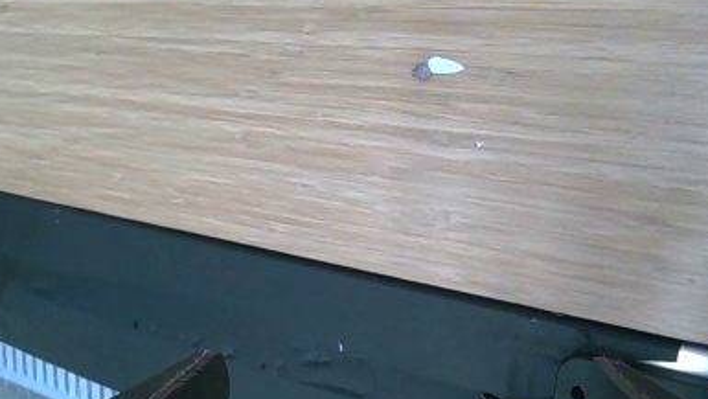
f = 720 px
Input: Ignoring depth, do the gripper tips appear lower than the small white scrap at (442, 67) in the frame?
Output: Yes.
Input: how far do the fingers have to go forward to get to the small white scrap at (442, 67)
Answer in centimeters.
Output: About 17.7 cm.
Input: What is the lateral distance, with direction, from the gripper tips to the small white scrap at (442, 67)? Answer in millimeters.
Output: 13 mm right.
